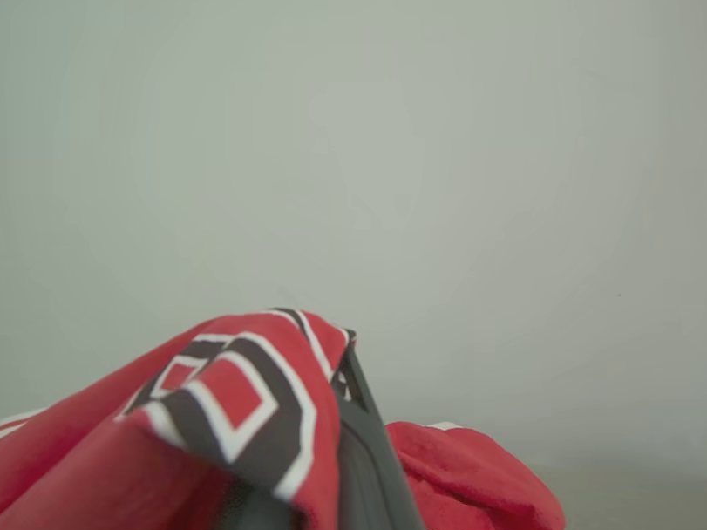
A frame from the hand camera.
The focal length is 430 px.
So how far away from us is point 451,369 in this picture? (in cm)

70.5 cm

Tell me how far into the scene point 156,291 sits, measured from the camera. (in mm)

609 mm

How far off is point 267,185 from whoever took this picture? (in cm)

60.0 cm

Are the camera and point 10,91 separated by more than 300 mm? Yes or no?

yes

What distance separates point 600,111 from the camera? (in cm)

63.9 cm

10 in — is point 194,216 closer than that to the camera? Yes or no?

no

